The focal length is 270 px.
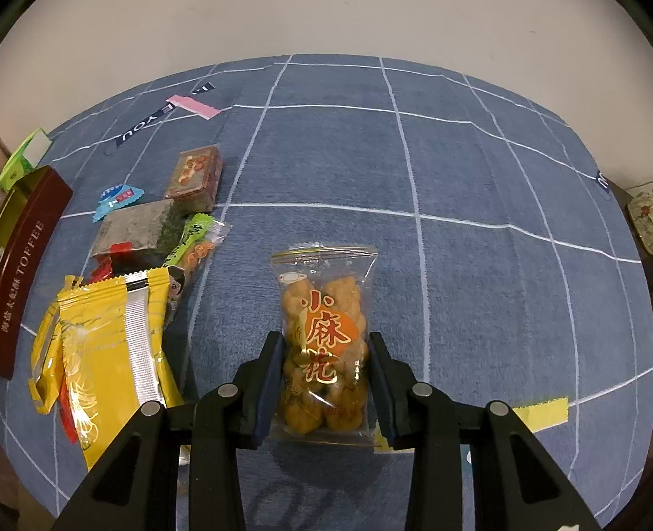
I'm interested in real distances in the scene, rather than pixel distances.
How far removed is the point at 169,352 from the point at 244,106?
23.0cm

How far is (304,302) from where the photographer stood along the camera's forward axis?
11.8 centimetres

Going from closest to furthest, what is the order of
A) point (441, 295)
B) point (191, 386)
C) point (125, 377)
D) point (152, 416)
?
1. point (152, 416)
2. point (125, 377)
3. point (191, 386)
4. point (441, 295)

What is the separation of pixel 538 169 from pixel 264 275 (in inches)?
10.83

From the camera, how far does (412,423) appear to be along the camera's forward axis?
2.60 inches

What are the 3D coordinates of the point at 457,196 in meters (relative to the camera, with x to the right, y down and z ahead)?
(0.094, -0.050, 0.169)

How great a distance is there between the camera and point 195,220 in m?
0.15

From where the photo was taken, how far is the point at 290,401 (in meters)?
0.10

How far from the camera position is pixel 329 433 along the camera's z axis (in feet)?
0.32

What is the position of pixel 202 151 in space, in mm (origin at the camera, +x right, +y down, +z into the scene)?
(-88, -82, 162)

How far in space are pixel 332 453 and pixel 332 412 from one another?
29 millimetres

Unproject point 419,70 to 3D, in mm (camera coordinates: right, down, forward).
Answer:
(126, -265, 271)

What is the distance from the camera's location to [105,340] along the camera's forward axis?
0.09 m

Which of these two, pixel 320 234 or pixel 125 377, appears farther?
pixel 320 234

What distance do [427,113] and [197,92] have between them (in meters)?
0.27

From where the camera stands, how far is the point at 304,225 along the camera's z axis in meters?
0.16

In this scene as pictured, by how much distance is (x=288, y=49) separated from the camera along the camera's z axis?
0.29m

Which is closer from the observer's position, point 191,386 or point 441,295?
point 191,386

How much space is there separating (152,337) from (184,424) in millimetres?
48

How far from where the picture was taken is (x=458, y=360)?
0.12 meters

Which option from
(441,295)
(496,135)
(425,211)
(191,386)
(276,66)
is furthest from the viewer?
(276,66)

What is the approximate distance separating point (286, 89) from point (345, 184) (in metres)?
0.16
